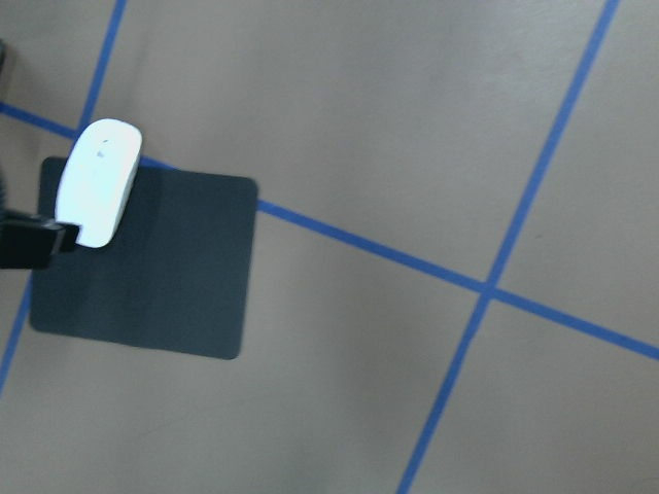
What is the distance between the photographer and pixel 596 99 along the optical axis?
0.390m

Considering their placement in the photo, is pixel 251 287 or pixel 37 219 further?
pixel 251 287

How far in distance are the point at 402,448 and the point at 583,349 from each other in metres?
0.178

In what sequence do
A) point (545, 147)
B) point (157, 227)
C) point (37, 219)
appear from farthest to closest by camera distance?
point (157, 227)
point (545, 147)
point (37, 219)

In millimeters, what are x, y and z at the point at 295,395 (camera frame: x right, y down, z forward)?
(-31, 136, 429)

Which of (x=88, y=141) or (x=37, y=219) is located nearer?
(x=37, y=219)

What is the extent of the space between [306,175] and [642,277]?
0.295 m

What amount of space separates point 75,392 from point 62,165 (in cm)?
21.5

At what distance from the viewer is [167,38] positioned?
16.69 inches

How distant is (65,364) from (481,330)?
15.19 inches

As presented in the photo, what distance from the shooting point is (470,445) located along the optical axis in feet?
1.364

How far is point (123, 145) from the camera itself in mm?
421

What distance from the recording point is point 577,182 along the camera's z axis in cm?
39.5

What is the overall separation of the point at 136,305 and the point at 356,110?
26.7 centimetres

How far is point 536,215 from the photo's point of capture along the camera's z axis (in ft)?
1.312

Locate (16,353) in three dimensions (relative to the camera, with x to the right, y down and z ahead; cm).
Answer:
(-30.1, 10.4, 45.5)

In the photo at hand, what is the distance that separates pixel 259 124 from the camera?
1.377 ft

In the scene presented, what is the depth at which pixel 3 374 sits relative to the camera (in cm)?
45.7

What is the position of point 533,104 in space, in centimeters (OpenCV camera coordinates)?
(17.0, -11.8, 39.5)

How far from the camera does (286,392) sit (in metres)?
0.430

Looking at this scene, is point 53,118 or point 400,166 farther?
point 53,118

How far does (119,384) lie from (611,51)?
20.44 inches

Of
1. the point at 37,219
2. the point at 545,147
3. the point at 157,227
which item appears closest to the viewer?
the point at 37,219
